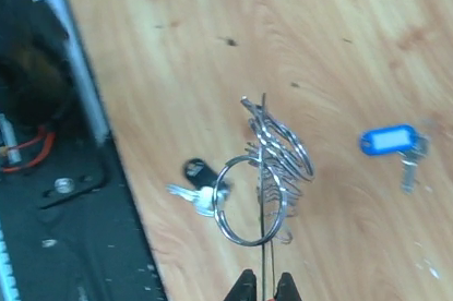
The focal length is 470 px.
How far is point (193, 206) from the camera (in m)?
0.406
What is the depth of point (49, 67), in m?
0.377
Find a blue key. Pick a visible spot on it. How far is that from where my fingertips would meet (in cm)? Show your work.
Where the fingertips would meet: pixel (268, 282), depth ≈ 14.9 cm
Blue key: pixel (385, 141), depth ≈ 39.9 cm
Ahead = object depth − fingertip depth = 39.9 − 14.9 = 25.0 cm
Right of the fingertips ≈ 9.0 cm
Down from the fingertips ≈ -8.7 cm
Straight-line distance = √(ahead² + right² + down²) = √(25.0² + 9.0² + (-8.7)²) = 28.0 cm
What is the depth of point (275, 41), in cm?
42.9
